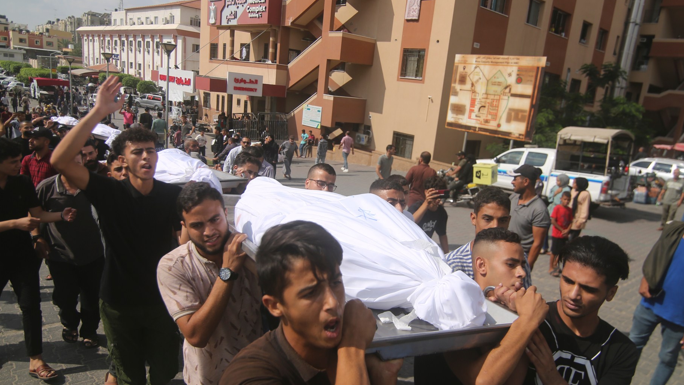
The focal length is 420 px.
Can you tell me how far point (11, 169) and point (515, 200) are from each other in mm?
12785

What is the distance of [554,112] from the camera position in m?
17.8

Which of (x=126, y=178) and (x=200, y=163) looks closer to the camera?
(x=126, y=178)

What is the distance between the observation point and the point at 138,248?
2.88 metres

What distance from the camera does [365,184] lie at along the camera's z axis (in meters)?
14.8

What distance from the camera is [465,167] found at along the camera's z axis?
41.6ft

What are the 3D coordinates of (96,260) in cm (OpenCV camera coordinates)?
(-220, 61, 395)

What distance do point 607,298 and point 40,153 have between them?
18.6 ft

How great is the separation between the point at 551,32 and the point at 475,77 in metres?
8.64

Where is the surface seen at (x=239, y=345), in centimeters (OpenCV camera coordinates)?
(-56, 84, 239)

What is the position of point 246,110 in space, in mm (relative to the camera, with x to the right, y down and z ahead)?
(-5766, -4979, 26022)

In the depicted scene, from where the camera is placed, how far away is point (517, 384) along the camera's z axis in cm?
165

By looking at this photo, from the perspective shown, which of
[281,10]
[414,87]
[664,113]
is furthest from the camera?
[664,113]

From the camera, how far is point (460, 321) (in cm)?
155

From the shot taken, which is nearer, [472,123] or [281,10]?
[472,123]

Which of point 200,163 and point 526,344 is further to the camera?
point 200,163

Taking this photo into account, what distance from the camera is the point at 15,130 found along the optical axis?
43.6ft

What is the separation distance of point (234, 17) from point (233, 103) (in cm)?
556

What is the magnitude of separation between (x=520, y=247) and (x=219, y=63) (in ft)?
91.0

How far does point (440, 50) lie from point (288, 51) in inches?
395

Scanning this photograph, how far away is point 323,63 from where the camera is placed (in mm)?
19618

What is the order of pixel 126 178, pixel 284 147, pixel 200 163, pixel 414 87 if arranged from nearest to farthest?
pixel 126 178, pixel 200 163, pixel 284 147, pixel 414 87

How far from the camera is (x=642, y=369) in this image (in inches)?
172
